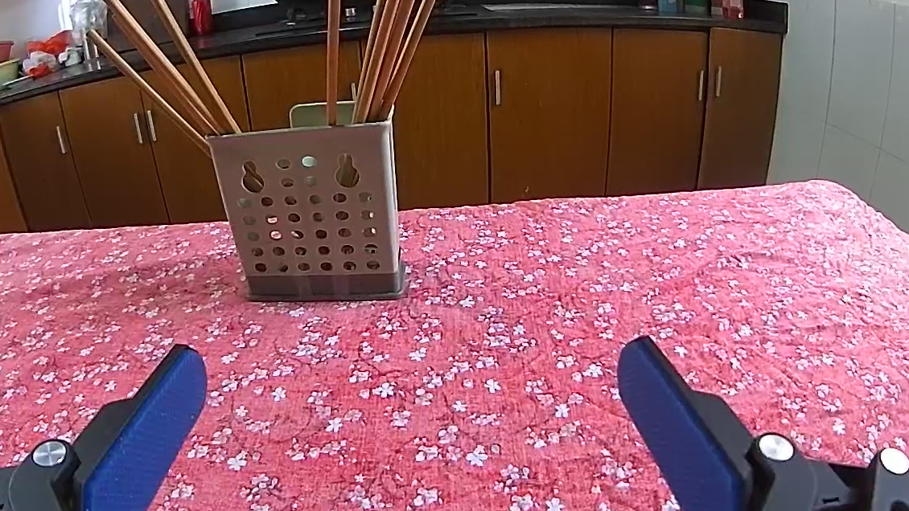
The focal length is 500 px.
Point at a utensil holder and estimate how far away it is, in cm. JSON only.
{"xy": [309, 194], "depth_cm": 35.4}
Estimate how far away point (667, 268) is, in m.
0.395
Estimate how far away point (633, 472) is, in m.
0.216
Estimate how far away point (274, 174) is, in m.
0.347
